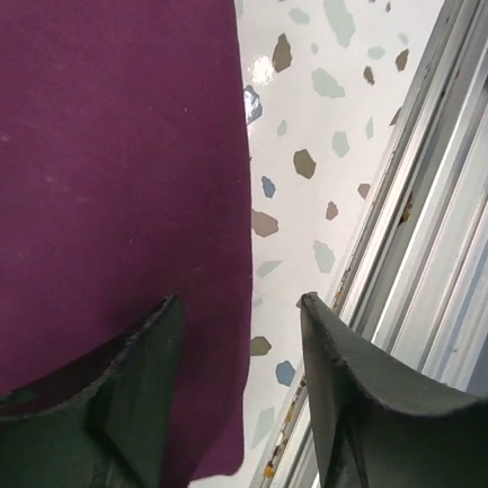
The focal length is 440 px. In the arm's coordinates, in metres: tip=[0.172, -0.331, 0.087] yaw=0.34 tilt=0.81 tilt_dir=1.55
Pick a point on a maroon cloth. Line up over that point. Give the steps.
Maroon cloth: at (74, 156)
Where the gripper would land: (206, 272)
Error right in the picture ≈ -0.052 m
Error up in the picture ≈ 0.050 m
Picture right, in the arm's axes = (cos(yaw), sin(yaw)) = (cos(0.34), sin(0.34)) = (0.943, 0.333)
Picture up, in the arm's axes = (-sin(yaw), cos(yaw)) = (-0.333, 0.943)
Move = error right * picture right + error up * picture up = -0.052 * (0.943, 0.333) + 0.050 * (-0.333, 0.943) = (-0.066, 0.030) m
New position = tip + move = (0.172, -0.331) + (-0.066, 0.030) = (0.106, -0.301) m
Distance to move = sqrt((-0.066)^2 + 0.030^2) = 0.072 m
Already lined up (within 0.02 m)? 0.072 >= 0.02, so no
